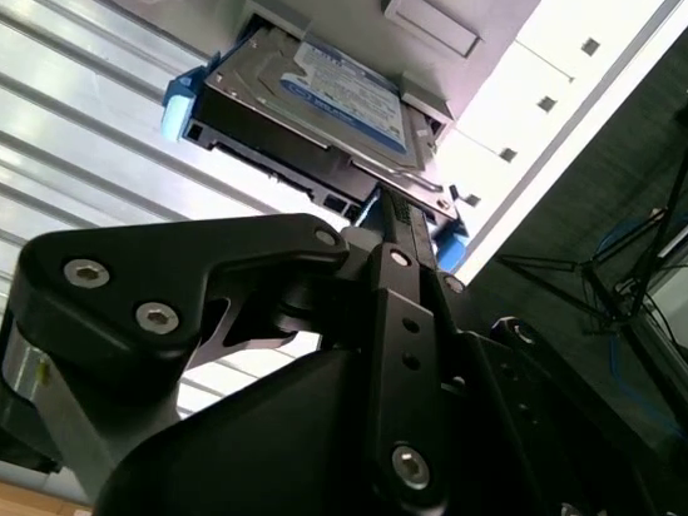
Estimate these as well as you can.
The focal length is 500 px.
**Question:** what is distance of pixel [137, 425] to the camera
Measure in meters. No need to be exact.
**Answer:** 0.07

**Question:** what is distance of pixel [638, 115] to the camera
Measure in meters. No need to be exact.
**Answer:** 1.10

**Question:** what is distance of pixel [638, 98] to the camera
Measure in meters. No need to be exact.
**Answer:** 1.08

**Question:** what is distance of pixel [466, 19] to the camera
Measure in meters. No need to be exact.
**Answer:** 0.28

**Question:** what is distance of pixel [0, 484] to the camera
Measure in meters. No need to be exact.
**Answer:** 0.83

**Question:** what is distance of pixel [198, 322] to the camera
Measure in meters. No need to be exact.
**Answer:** 0.08

